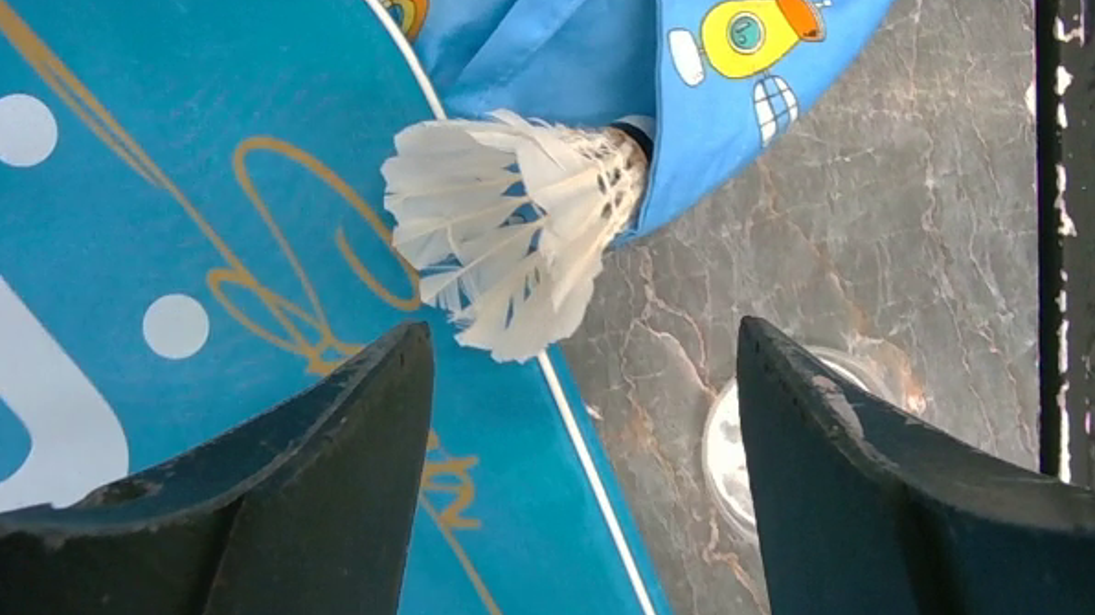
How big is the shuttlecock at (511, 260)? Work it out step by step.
Physical size: about 6.3 cm
Endpoints: (506, 361), (519, 117)
Apparent size = sqrt((519 - 506)^2 + (361 - 117)^2) = 244 px
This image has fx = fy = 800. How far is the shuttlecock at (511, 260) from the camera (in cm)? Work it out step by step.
Distance = focal length * physical size / apparent size = 800 * 6.3 / 244 = 20.7 cm
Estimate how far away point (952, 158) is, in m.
0.263
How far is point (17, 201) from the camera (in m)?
0.228
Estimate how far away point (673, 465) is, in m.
0.255
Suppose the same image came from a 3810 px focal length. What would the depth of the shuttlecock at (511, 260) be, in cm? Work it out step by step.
Distance = focal length * physical size / apparent size = 3810 * 6.3 / 244 = 98.4 cm
